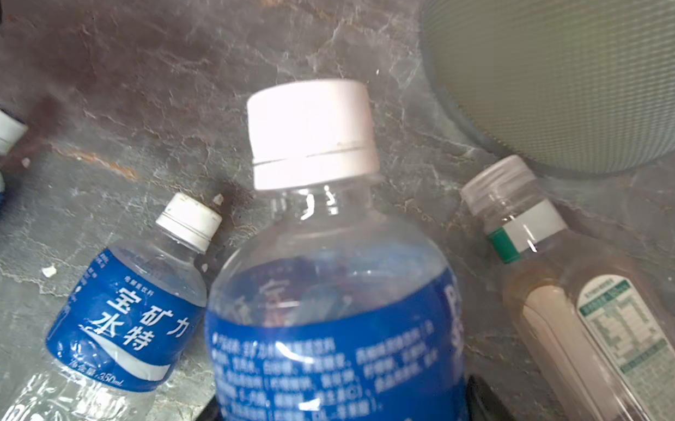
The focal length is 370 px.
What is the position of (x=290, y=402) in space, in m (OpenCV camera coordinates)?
(-0.008, 0.032, 0.067)

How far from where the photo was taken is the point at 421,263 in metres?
0.078

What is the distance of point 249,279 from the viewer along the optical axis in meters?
0.080

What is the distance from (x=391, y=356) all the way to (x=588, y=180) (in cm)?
25.0

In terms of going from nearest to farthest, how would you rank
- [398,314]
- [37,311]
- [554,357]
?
[398,314], [554,357], [37,311]

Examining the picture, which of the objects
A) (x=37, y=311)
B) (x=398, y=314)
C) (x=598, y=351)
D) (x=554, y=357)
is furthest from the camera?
(x=37, y=311)

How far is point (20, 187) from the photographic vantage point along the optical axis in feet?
0.864

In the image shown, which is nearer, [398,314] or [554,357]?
[398,314]

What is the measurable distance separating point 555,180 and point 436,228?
9.1 cm

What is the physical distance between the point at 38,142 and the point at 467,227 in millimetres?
311

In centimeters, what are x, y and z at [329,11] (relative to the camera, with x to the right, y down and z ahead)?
(-0.6, -15.2, 29.1)

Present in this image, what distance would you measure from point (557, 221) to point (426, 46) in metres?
0.145

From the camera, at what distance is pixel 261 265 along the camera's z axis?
0.081m

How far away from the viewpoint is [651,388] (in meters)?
0.165

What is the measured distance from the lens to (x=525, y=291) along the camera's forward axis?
203 millimetres

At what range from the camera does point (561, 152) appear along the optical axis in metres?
0.219

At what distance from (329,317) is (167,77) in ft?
0.898

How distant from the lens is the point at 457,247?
0.798ft

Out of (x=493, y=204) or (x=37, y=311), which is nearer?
(x=493, y=204)

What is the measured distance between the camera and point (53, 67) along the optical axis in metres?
0.287

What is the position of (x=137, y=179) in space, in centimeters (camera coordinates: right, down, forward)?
(-14.0, -2.1, 26.2)

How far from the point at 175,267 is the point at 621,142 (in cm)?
24.9

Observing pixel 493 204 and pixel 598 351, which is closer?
pixel 598 351
